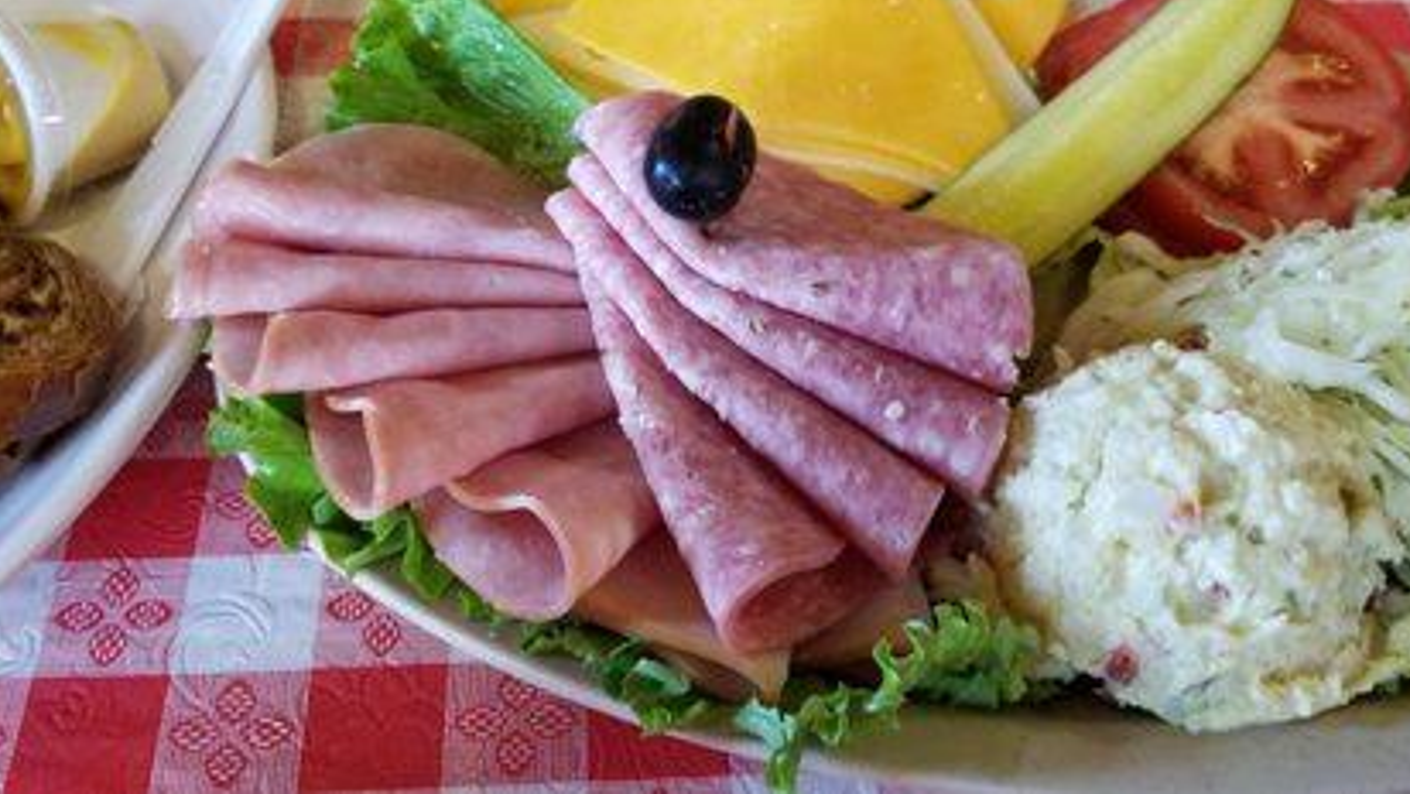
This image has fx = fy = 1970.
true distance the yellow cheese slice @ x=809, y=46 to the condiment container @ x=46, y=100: 14.7 centimeters
